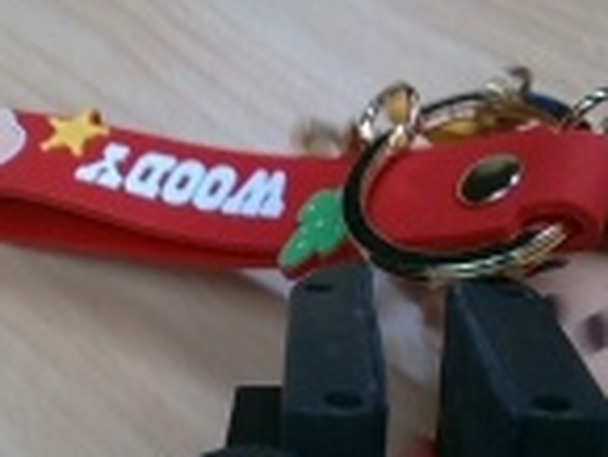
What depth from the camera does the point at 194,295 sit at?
14.1 cm

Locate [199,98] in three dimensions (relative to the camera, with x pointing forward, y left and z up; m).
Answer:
(0.164, 0.018, 0.023)

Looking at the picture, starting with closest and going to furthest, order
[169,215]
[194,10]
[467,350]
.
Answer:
[467,350] < [169,215] < [194,10]

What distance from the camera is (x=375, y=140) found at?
0.339 ft

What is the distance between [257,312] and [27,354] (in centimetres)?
3.5

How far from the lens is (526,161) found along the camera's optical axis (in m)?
0.091

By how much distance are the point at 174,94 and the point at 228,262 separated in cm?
4.5

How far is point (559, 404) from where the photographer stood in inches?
2.85

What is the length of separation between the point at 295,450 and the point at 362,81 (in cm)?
10.2

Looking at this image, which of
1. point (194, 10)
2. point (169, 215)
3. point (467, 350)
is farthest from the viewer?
point (194, 10)

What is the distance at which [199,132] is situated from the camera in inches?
6.27

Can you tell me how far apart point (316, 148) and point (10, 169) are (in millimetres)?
49

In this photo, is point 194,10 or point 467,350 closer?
point 467,350

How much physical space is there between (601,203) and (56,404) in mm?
84

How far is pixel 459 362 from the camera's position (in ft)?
0.281

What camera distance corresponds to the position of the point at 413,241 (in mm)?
95

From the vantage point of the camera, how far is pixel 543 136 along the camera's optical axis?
0.302 ft

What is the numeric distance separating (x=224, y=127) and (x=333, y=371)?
0.088 metres

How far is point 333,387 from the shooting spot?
0.247 feet

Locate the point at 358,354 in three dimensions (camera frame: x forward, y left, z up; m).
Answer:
(0.080, -0.005, -0.011)

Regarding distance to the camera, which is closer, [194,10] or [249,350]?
[249,350]

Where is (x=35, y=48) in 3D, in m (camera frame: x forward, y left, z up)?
(0.173, 0.049, 0.033)

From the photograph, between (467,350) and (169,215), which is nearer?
(467,350)
